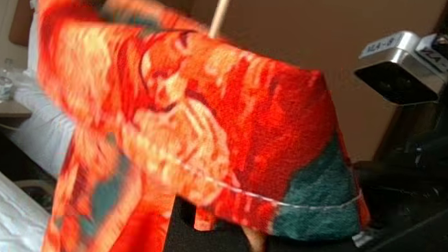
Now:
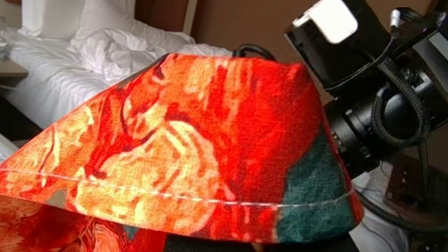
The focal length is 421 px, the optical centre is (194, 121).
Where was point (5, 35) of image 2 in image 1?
[11, 76]
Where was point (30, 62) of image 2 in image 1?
[34, 103]
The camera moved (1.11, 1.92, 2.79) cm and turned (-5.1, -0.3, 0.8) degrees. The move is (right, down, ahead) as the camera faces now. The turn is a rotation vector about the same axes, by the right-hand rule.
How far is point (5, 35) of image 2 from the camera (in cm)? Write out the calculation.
Same point in image 1: (11, 76)
Lens distortion: small
Without the rotation = (11, 76) rotated by (5.1, 0.3, -0.8) degrees = (10, 40)
Shift in x = 10 - 5 = 5 px, too small to triangulate
Estimated depth ≈ 191.5 cm
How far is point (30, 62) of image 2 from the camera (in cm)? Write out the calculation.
Same point in image 1: (34, 103)
Lens distortion: small
Without the rotation = (34, 103) rotated by (5.1, 0.3, -0.8) degrees = (35, 68)
Shift in y = 68 - 62 = 6 px, too small to triangulate
Estimated depth ≈ 179.7 cm
